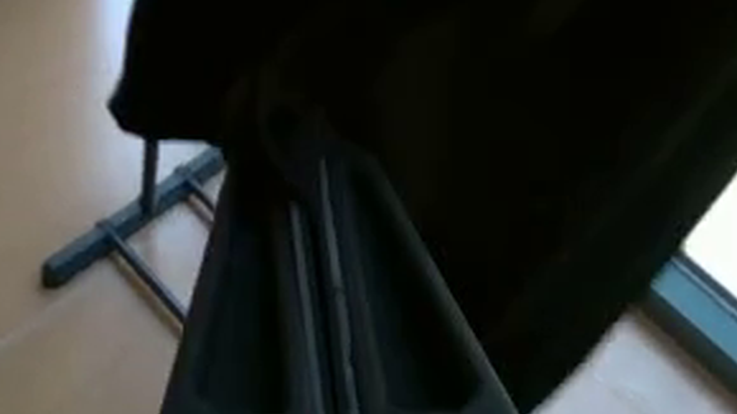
the surface at 677,356 z distance from camera: 4.7 ft
camera depth of the surface at 707,285: 4.8 ft
the surface at 115,400 or the surface at 199,199 in front: the surface at 115,400
distance from camera to the surface at 36,39: 4.9 ft
camera range to the surface at 169,189: 4.5 ft
3D dist the surface at 115,400 to the surface at 707,285: 3.2 ft
